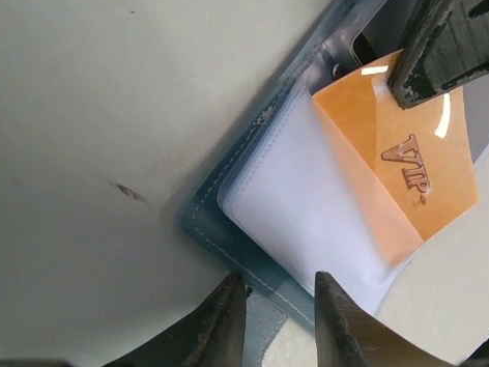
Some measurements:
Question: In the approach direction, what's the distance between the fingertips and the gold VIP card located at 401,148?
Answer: roughly 51 mm

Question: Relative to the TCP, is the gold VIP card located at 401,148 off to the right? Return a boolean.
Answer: true

